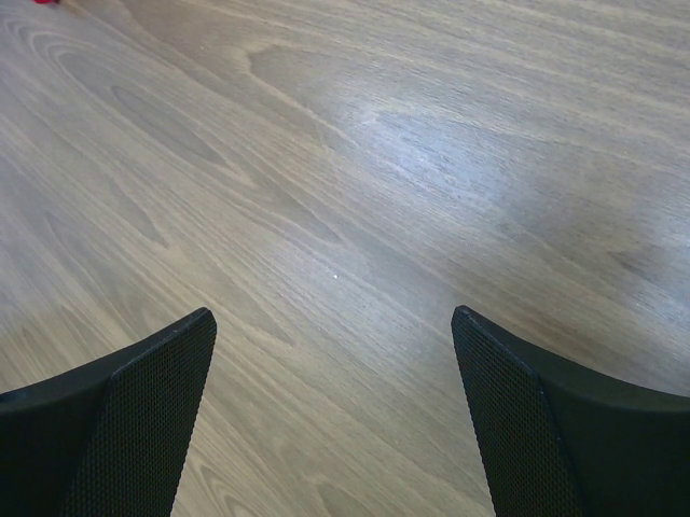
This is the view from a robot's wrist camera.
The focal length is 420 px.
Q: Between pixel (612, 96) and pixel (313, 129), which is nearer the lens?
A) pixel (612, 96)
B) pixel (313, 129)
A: A
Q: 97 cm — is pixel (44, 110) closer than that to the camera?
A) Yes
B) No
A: A
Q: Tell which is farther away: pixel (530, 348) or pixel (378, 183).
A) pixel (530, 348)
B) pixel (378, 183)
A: B
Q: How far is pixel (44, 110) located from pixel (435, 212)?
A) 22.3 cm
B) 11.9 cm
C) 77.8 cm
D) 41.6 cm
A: D
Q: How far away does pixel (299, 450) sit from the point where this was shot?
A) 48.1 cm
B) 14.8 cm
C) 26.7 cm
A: C
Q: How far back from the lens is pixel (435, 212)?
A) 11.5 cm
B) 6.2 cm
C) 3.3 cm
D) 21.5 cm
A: D
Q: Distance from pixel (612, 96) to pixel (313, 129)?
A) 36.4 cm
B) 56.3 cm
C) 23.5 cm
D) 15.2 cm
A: D
